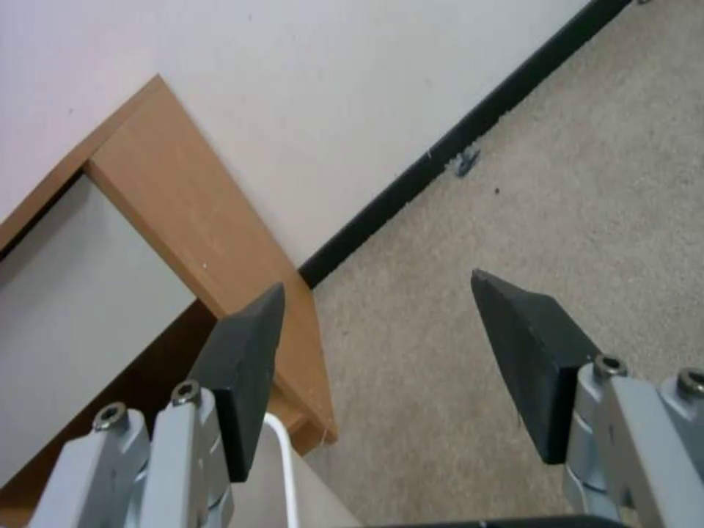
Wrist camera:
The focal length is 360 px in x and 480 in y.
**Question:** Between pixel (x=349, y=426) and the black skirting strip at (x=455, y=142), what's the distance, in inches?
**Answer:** 21 in

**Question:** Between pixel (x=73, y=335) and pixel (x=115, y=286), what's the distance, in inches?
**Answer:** 3 in

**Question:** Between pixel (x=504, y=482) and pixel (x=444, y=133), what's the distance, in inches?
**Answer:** 23 in

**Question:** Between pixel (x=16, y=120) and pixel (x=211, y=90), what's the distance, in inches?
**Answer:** 13 in

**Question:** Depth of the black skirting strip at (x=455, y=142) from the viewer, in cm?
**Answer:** 84 cm

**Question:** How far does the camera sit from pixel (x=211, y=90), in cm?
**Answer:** 66 cm

